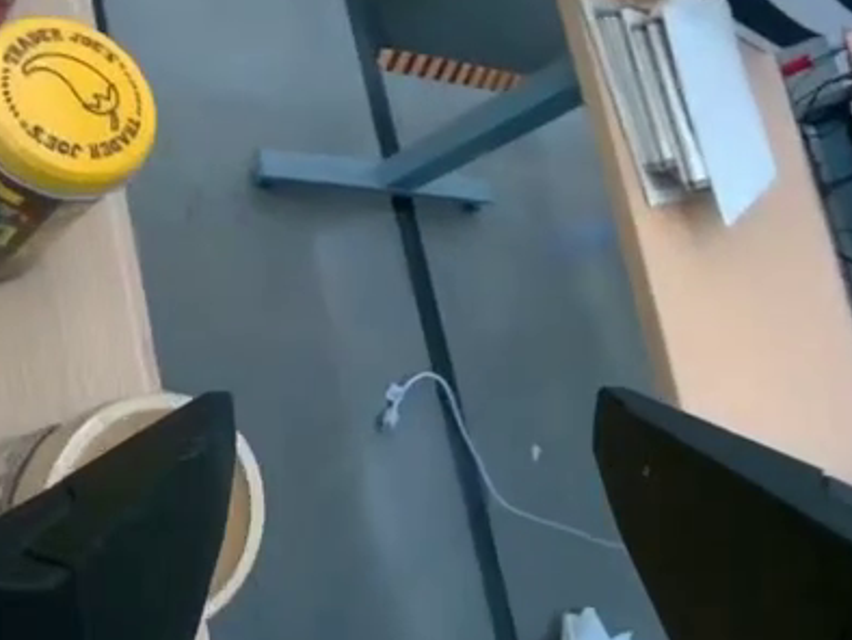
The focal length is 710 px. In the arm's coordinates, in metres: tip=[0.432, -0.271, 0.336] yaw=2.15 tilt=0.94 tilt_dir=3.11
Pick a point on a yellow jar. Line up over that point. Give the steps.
Yellow jar: at (48, 139)
Spot straight below the gripper: (38, 504)
Offset right in the picture ≈ -0.040 m
Offset up in the picture ≈ 0.081 m
Picture right, in the arm's axes = (cos(yaw), sin(yaw)) = (cos(2.15), sin(2.15)) = (-0.547, 0.837)
Picture up, in the arm's axes = (-sin(yaw), cos(yaw)) = (-0.837, -0.547)
Move = offset right · picture right + offset up · picture up = -0.040 · (-0.547, 0.837) + 0.081 · (-0.837, -0.547) = (-0.046, -0.078) m
New position = tip + move = (0.432, -0.271) + (-0.046, -0.078) = (0.386, -0.349) m
Distance to move = √((-0.046)² + (-0.078)²) = 0.091 m
Already lined up (within 0.02 m)? 0.091 ≥ 0.02, so no
